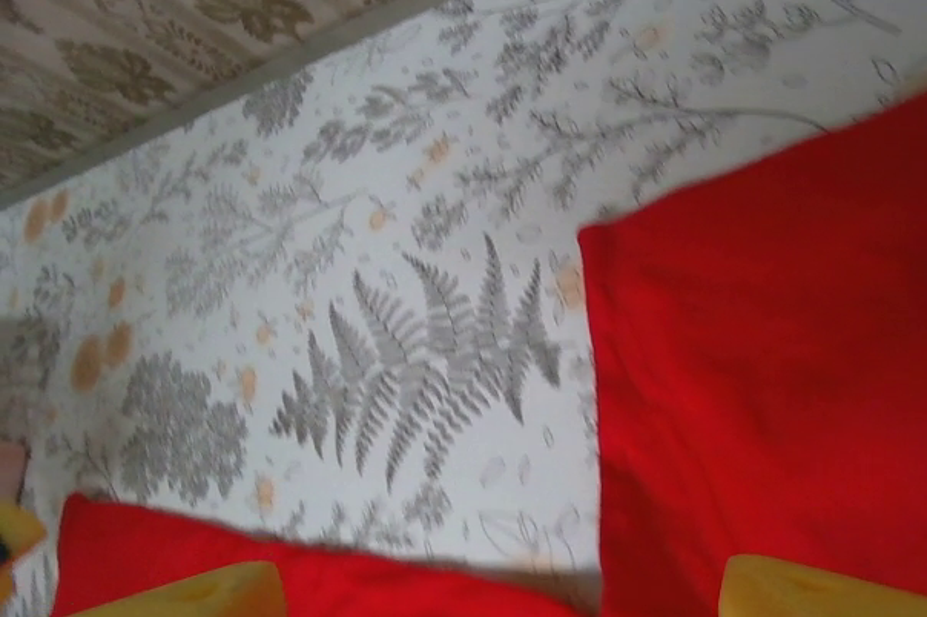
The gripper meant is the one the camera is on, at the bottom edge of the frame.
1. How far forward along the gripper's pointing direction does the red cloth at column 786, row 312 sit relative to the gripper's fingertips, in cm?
Approx. 9.6cm
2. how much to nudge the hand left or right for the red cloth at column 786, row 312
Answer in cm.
Right 8.6cm
